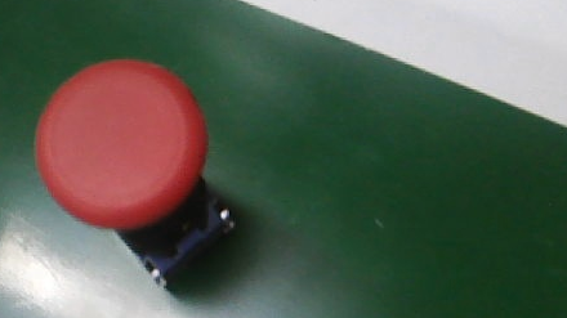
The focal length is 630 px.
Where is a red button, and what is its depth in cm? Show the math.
Location: (120, 133)
Edges: (36, 144), (206, 144)
Span in the image = 206 - 36 = 170 px
Actual span ≈ 3.6 cm
Depth = focal length · actual span / span in the image = 630 · 3.6 / 170 = 13.3 cm
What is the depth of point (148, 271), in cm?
20.0
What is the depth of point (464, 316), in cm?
19.0
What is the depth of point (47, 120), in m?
0.14
